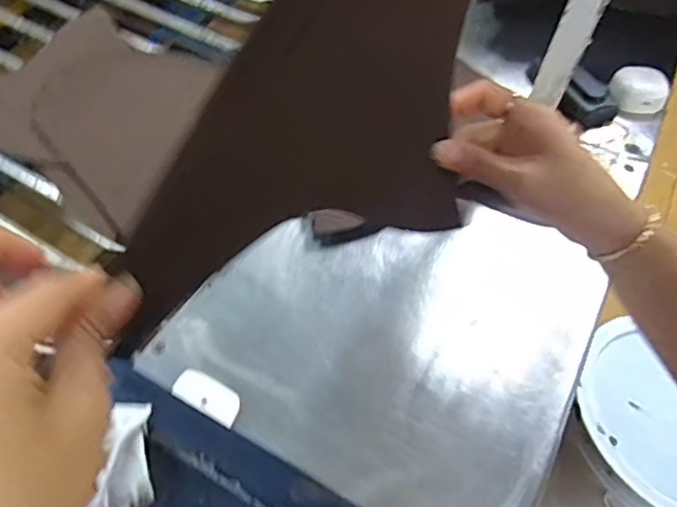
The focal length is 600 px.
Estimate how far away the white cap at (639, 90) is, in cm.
66.3
